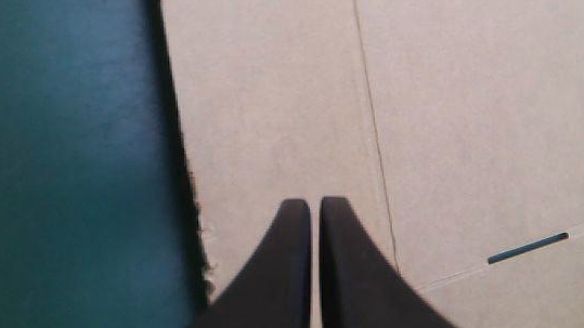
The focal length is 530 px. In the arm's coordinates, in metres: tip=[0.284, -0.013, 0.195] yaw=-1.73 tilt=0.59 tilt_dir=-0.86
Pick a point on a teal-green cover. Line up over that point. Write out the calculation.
Teal-green cover: at (86, 256)
Where the gripper would land: (203, 190)
Error right in the picture ≈ -0.047 m
Error up in the picture ≈ -0.022 m
Picture right, in the arm's axes = (cos(yaw), sin(yaw)) = (cos(-1.73), sin(-1.73)) = (-0.159, -0.987)
Picture up, in the arm's axes = (-sin(yaw), cos(yaw)) = (0.987, -0.159)
Move = error right × picture right + error up × picture up = -0.047 × (-0.159, -0.987) + (-0.022) × (0.987, -0.159) = (-0.014, 0.050) m
New position = tip + move = (0.284, -0.013) + (-0.014, 0.050) = (0.270, 0.037) m
Distance to move = √((-0.014)² + 0.050²) = 0.052 m
Already lined up (within 0.02 m)? 0.052 ≥ 0.02, so no
